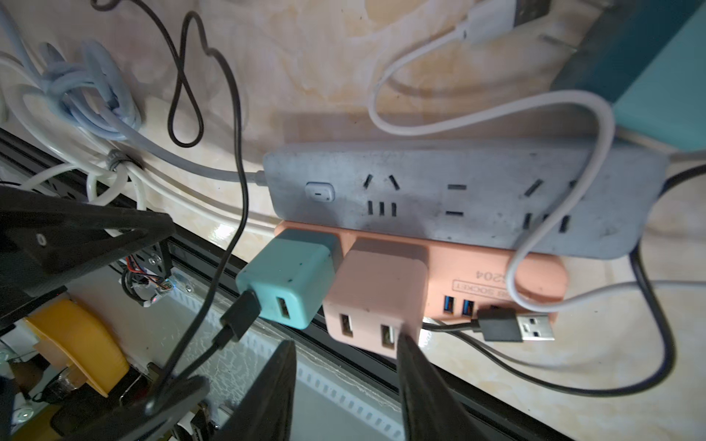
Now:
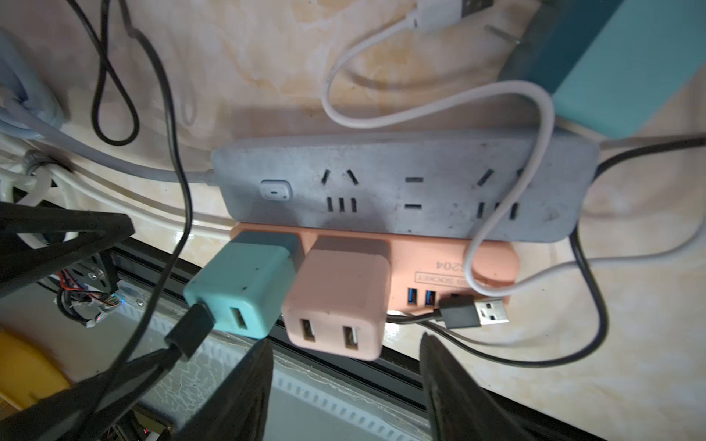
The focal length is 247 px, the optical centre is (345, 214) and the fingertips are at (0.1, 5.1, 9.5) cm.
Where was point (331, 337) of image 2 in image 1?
[368, 335]
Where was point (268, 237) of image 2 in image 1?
[310, 236]
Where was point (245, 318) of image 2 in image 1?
[289, 308]
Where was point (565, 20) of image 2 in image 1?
[631, 27]
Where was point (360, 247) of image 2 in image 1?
[398, 251]
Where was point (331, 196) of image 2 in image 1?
[372, 199]
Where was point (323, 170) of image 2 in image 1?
[366, 174]
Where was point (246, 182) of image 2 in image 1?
[293, 183]
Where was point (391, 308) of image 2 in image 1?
[427, 315]
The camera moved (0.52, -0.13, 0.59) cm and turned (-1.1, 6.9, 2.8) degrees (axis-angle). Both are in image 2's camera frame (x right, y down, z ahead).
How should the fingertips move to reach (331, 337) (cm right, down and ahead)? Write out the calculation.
Match in image 1: (368, 335)
Lens distortion: small
With the camera's turn undone = (368, 335) rotated by (1.1, -6.9, -2.8) degrees = (344, 328)
Parallax in x = 344 - 331 = 13 px
Pixels from centre = 344 - 345 = -1 px
Depth = (focal length * move right - pixels from centre * move ahead) / parallax = (247 * 0.52 - (-1) * 0.59) / 13 = (128.44 - (-0.59)) / 13 = 129.03 / 13 = 9.9 cm
Right of the camera ~ -0.6 cm
Down from the camera ~ 4.6 cm
From the fingertips = (right, down, depth) - fingertips = (-0.6, 4.6, 9.9) - (0.1, 5.1, 9.5) = (-0.7, -0.5, 0.4) cm
Between the fingers? maybe
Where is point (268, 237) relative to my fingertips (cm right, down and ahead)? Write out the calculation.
Match in image 1: (310, 236)
Lens distortion: small
With the camera's turn undone = (310, 236) rotated by (1.1, -6.9, -2.8) degrees = (280, 234)
Parallax in x = 280 - 268 = 12 px
Pixels from centre = 280 - 345 = -65 px
Depth = (focal length * move right - pixels from centre * move ahead) / parallax = (247 * 0.52 - (-65) * 0.59) / 12 = (128.44 - (-38.35)) / 12 = 166.79 / 12 = 13.9 cm
Right of the camera = (x - centre x) * depth / focal length = (268 - 345) * 13.9 / 247 = -4.3 cm
Down from the camera = (y - centre y) * depth / focal length = (237 - 214) * 13.9 / 247 = 1.3 cm
From the fingertips = (right, down, depth) - fingertips = (-4.3, 1.3, 13.9) - (0.1, 5.1, 9.5) = (-4.4, -3.8, 4.4) cm
Between the fingers? no
